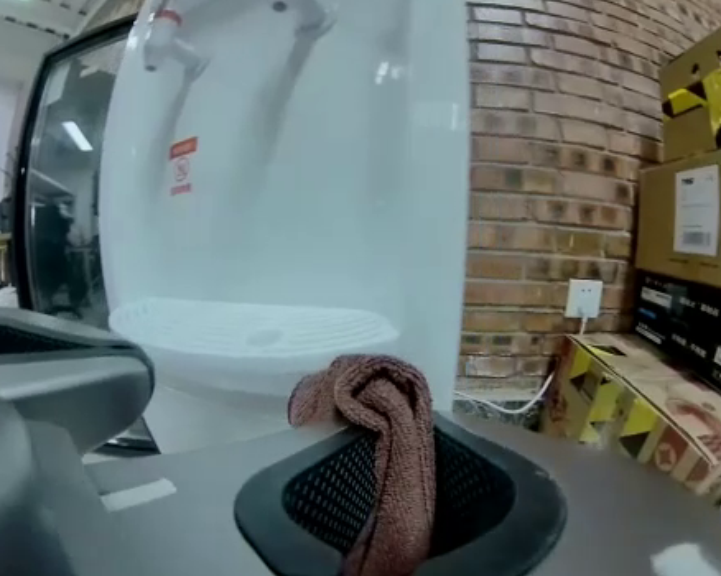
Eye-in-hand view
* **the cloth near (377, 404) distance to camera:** 8.3 cm
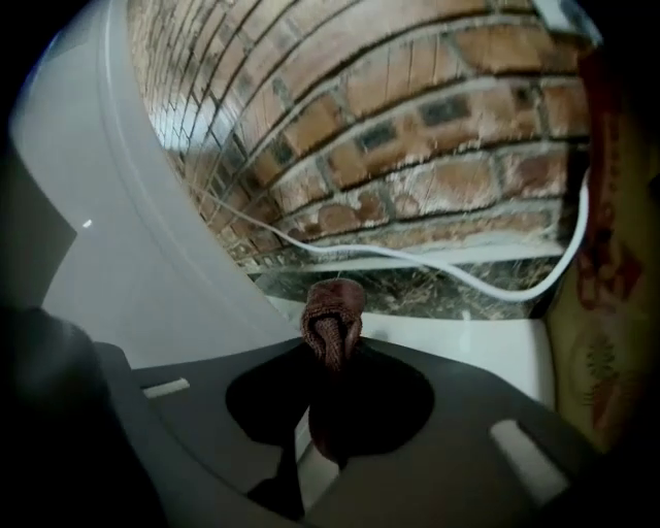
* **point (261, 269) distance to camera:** 47.9 cm
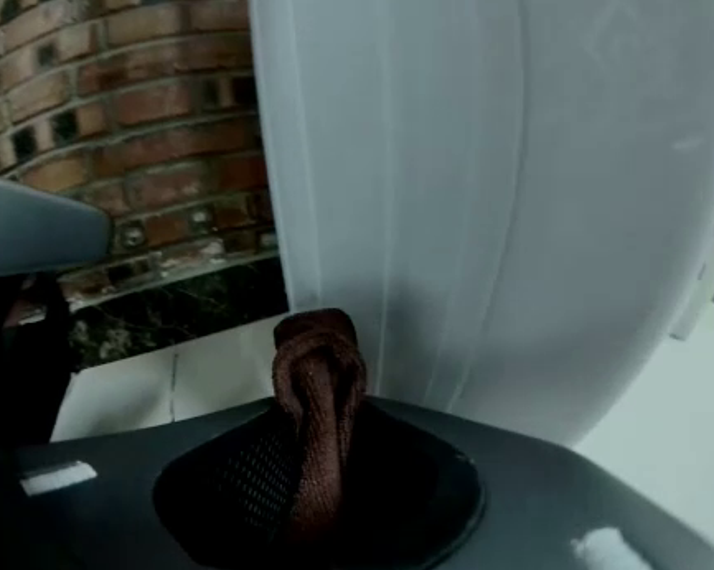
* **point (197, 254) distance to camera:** 35.0 cm
